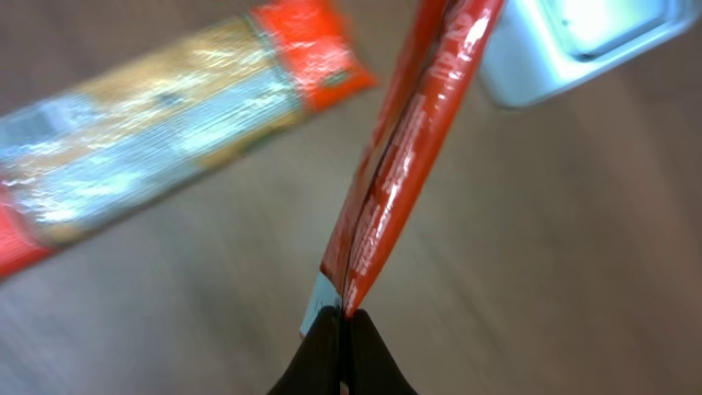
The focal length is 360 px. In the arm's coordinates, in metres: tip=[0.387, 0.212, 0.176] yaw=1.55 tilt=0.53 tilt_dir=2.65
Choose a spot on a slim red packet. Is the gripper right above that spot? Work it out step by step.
Slim red packet: pixel (400, 173)
Going straight down, the gripper lands at: (287, 251)
Offset right in the picture ≈ 0.008 m
Offset up in the picture ≈ 0.040 m
Picture right, in the arm's axes = (cos(yaw), sin(yaw)) = (cos(1.55), sin(1.55)) = (0.021, 1.000)
Picture up, in the arm's axes = (-sin(yaw), cos(yaw)) = (-1.000, 0.021)
Move = offset right * picture right + offset up * picture up = 0.008 * (0.021, 1.000) + 0.040 * (-1.000, 0.021) = (-0.040, 0.009) m
New position = tip + move = (0.387, 0.212) + (-0.040, 0.009) = (0.347, 0.221) m
Distance to move = sqrt((-0.040)^2 + 0.009^2) = 0.041 m
Lined up (within 0.02 m)? 0.041 >= 0.02, so no
